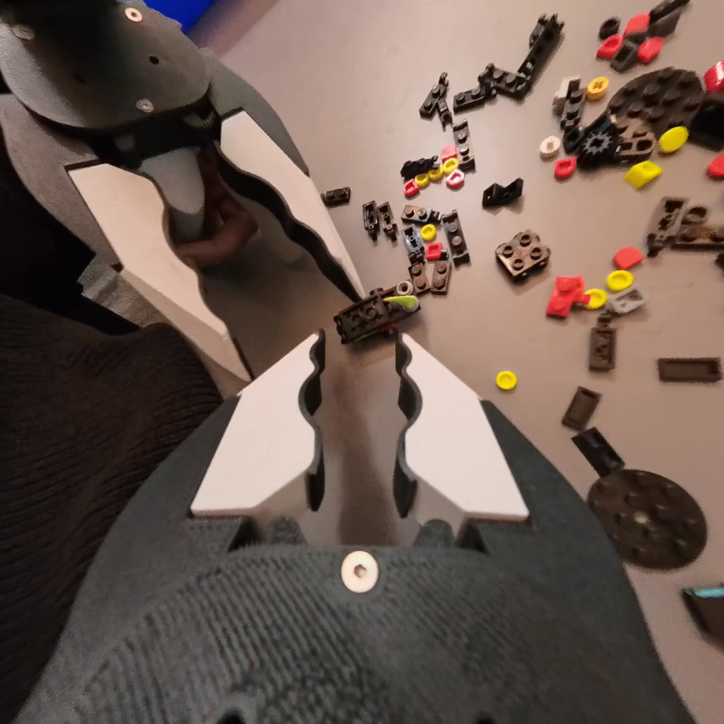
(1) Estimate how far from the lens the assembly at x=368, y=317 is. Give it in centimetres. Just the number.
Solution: 15.4
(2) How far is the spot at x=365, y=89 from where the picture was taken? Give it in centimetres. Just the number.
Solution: 20.2
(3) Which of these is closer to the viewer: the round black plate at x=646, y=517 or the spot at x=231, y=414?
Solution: spot at x=231, y=414
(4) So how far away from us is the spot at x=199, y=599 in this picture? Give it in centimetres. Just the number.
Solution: 4.7
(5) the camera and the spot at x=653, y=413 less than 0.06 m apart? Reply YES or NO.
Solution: NO
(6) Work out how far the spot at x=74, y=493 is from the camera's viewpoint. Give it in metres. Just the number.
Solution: 0.154
